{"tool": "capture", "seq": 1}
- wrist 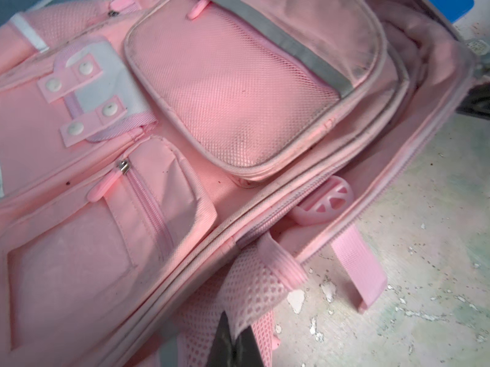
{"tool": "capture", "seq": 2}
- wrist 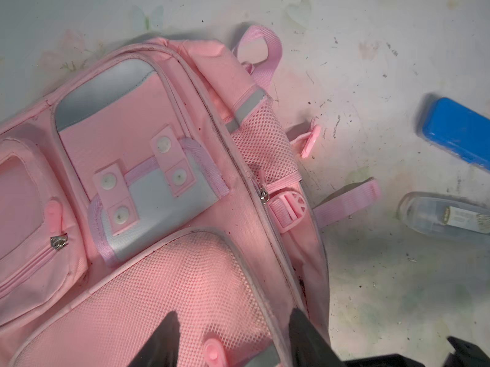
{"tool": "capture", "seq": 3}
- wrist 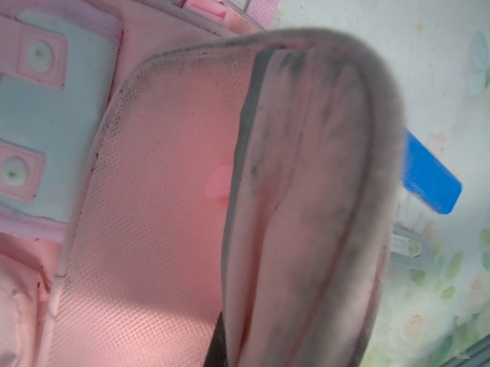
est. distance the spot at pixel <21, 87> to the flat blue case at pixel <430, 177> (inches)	16.8
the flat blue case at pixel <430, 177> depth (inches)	11.9
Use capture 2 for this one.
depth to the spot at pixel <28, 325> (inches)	6.2
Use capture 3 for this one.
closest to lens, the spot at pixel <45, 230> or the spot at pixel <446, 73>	spot at pixel <45, 230>
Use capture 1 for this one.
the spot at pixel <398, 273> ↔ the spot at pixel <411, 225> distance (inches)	2.1
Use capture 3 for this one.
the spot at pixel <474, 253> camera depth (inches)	14.8
